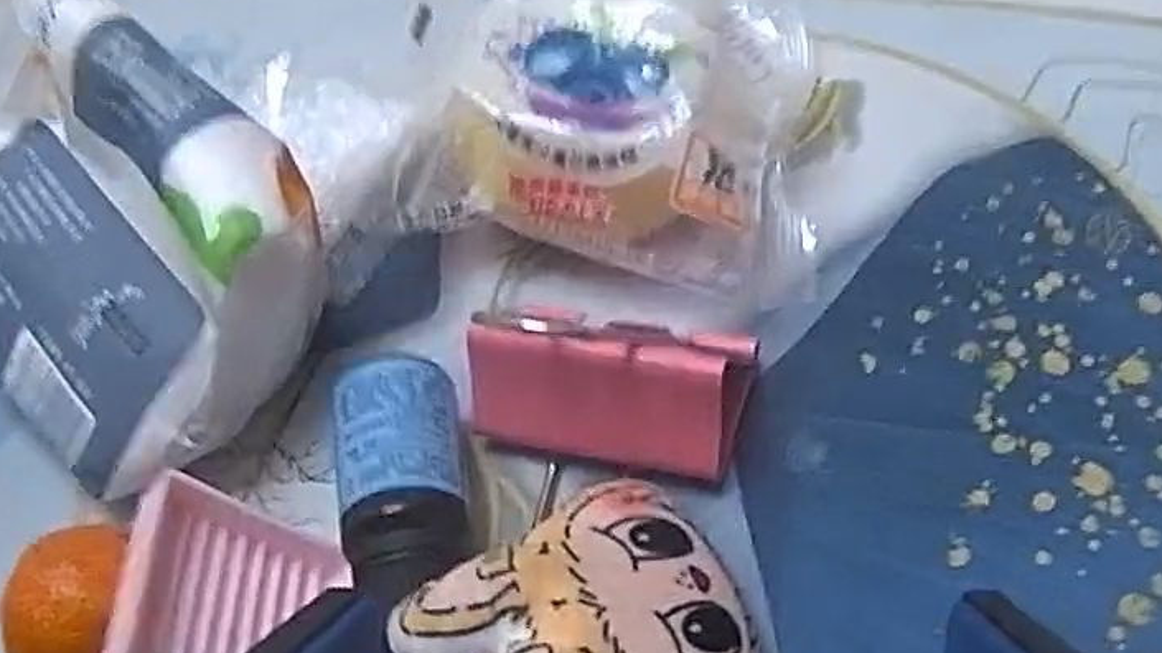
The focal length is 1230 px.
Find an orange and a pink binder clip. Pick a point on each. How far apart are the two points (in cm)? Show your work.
Orange: at (58, 594), depth ≈ 19.1 cm
Pink binder clip: at (562, 385), depth ≈ 22.9 cm
Difference in the image plane ≈ 9.3 cm
Depth difference = 22.9 - 19.1 = 3.8 cm
Distance = √(difference in the image plane² + depth difference²) = √(9.3² + 3.8²) = 10.0 cm
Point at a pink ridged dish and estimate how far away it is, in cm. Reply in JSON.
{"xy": [215, 571], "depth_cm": 20.2}
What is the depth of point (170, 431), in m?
0.23
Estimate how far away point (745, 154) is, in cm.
25.6
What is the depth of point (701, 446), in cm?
22.5
